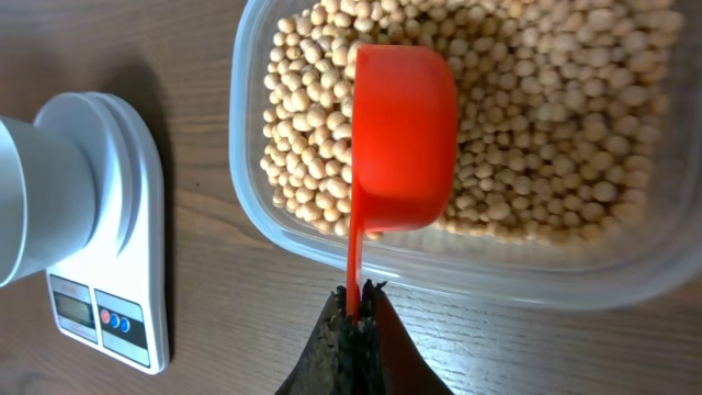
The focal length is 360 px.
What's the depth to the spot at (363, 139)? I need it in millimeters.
Approx. 94 mm
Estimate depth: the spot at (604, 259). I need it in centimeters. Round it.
Approx. 11 cm
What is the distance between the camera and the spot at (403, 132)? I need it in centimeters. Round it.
Approx. 9 cm
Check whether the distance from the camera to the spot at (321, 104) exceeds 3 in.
Yes
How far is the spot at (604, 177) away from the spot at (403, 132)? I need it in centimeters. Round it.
Approx. 7 cm
